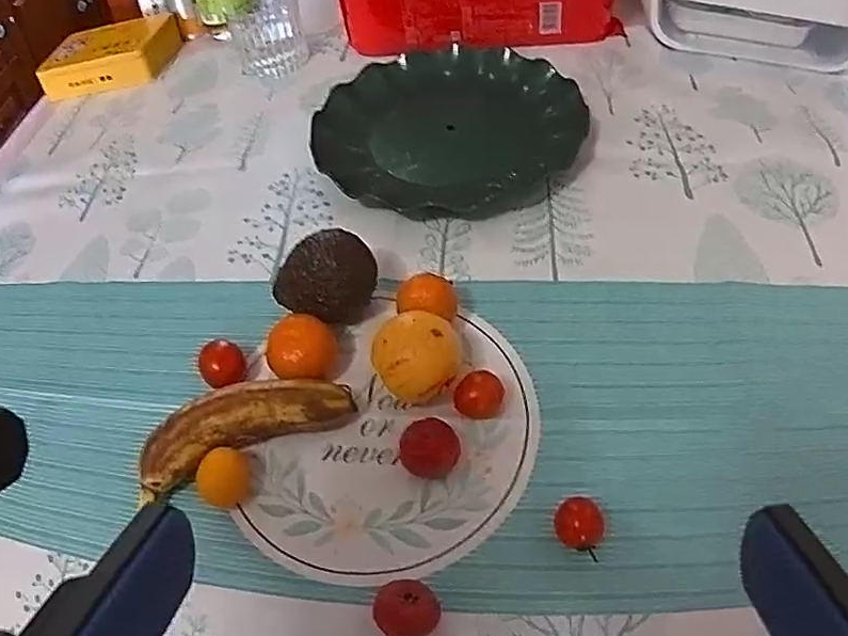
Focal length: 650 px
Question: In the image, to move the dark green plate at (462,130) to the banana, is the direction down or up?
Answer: down

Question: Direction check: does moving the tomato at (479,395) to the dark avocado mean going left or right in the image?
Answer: left

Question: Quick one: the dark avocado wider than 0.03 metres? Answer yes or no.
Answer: yes

